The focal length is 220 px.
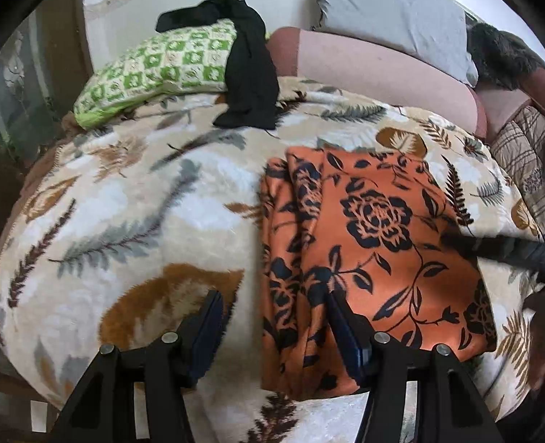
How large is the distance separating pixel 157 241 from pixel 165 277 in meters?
0.06

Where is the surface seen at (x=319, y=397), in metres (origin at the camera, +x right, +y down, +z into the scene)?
(0.028, 0.103, 0.099)

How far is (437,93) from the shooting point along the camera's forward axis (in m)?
0.46

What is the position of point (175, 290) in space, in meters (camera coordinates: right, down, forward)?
(-0.080, 0.055, 0.163)

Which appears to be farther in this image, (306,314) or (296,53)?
(296,53)

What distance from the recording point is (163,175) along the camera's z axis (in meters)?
0.25

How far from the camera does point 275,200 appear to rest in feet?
0.69

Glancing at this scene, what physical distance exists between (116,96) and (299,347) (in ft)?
1.86

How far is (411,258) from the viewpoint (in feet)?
0.52

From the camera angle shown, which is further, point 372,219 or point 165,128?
point 165,128

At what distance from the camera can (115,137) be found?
0.37 metres

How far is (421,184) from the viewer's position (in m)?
0.22

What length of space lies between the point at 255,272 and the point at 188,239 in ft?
0.23

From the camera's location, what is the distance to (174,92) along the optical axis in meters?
0.41

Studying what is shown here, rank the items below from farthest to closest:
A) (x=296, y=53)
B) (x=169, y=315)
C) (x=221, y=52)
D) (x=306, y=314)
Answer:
(x=296, y=53), (x=221, y=52), (x=169, y=315), (x=306, y=314)

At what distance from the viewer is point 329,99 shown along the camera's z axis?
45.2 cm

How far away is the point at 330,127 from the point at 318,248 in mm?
331

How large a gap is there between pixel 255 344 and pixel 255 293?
0.151 feet

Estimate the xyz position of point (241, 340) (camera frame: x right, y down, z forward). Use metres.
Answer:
(-0.026, 0.096, 0.160)

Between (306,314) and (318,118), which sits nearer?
(306,314)

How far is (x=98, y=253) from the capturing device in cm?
19.7

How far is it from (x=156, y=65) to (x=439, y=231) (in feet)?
1.87

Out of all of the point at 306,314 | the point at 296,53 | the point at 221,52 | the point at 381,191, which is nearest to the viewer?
the point at 306,314
